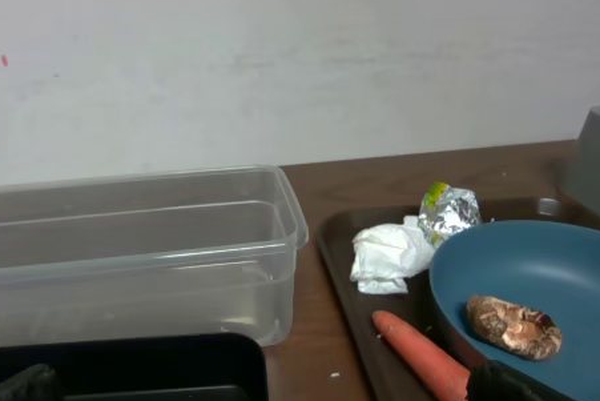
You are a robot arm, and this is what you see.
Using top-left origin pixel coordinates, which of the carrot or the white tissue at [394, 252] has the minimum vertical coordinate?
=> The white tissue
In a camera frame with z pointing forward, is the z-offset from the carrot to the white tissue positive or negative?
=> Positive
Which side should I shove the carrot from, right or left, so it slides out of the frame across the more distant side edge?
=> Right
To keep the carrot in view, which half of the photo should you cover, the left or right?
=> Left
If only the gripper can be moved, which way, right or left, should it go in the camera image to line up with the white tissue?
=> Right
Which way should I slide the picture under the crop box to centre the white tissue, left or right?
=> Left
